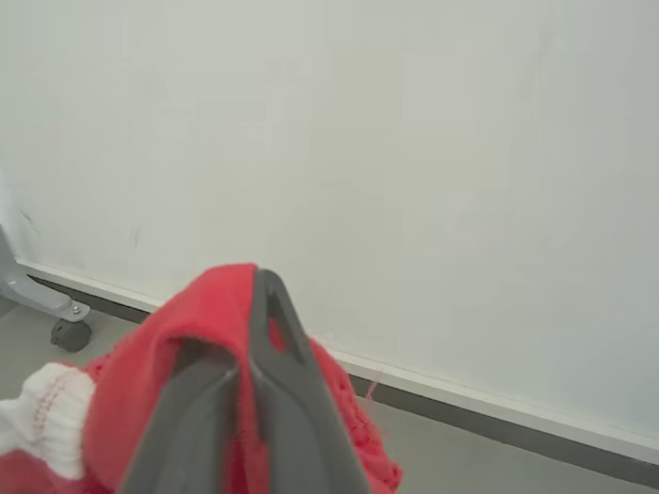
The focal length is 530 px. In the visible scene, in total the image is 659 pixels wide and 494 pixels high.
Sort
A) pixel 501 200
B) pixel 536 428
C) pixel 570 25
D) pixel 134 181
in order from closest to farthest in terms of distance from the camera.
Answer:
pixel 570 25 < pixel 501 200 < pixel 536 428 < pixel 134 181

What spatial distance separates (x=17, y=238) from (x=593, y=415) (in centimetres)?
98.8

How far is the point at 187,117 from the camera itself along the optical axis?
0.637m

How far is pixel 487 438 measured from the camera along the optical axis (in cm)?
67.2

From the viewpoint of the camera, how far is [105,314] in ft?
2.976

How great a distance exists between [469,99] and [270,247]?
0.307m

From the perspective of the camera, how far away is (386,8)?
488 mm

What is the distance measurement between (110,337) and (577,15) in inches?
30.78

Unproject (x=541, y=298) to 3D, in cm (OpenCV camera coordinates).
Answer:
(21.7, 5.4, 55.8)

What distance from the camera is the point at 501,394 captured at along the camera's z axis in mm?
637

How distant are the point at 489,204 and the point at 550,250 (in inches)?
2.88

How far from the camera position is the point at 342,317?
0.686m

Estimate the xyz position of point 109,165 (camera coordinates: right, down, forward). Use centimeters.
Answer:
(-32.3, -12.1, 73.8)

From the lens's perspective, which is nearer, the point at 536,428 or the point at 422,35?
the point at 422,35

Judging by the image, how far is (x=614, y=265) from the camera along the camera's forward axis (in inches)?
20.19

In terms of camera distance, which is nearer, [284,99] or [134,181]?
[284,99]

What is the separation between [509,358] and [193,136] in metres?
0.463

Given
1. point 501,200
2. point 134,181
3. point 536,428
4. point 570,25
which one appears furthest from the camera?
point 134,181

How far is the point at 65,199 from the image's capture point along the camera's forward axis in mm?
824

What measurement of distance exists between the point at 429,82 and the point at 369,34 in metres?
0.073

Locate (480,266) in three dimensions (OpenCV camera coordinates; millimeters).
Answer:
(158, 22, 569)

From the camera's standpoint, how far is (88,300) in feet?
3.001

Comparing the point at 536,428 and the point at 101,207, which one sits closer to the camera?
the point at 536,428
